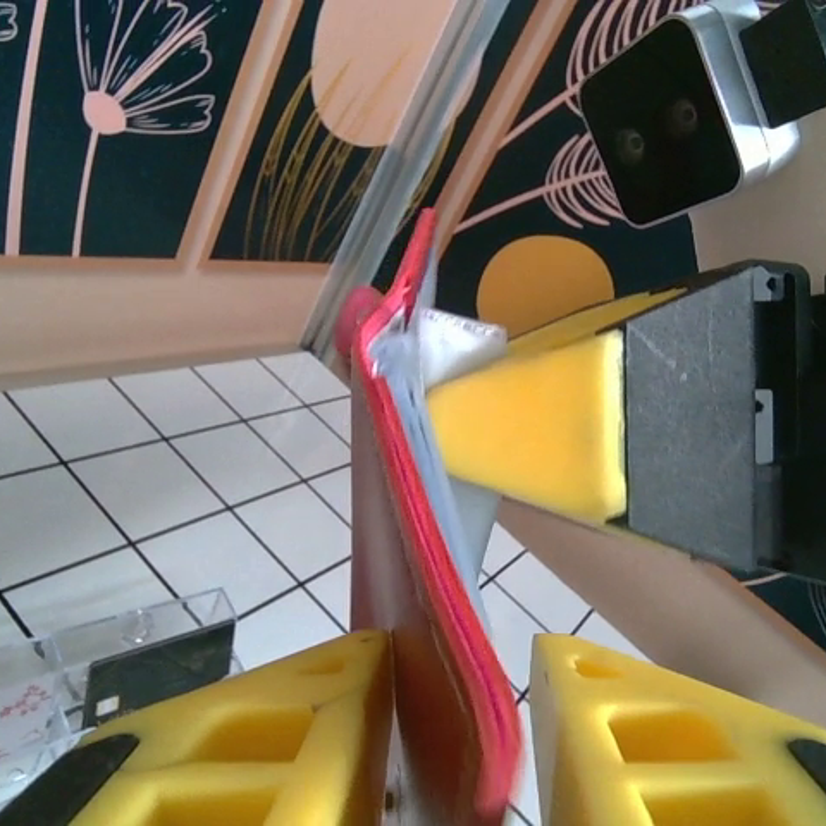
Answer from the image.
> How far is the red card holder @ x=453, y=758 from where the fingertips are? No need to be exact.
about 30 millimetres
